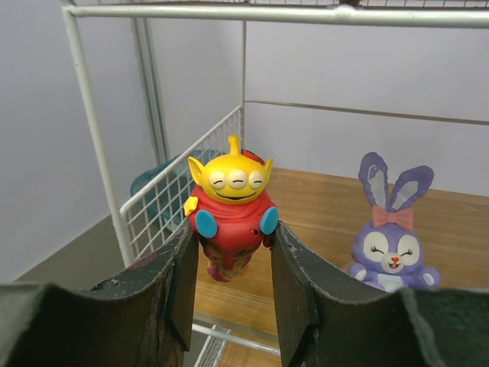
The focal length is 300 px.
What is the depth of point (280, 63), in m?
0.58
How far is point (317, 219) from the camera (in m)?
0.25
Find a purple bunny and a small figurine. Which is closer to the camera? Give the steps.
Purple bunny: pixel (386, 251), depth ≈ 15.8 cm
Small figurine: pixel (231, 213), depth ≈ 12.4 cm
Compare the depths: 12.4 < 15.8
Closer: small figurine
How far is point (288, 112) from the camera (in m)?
0.62
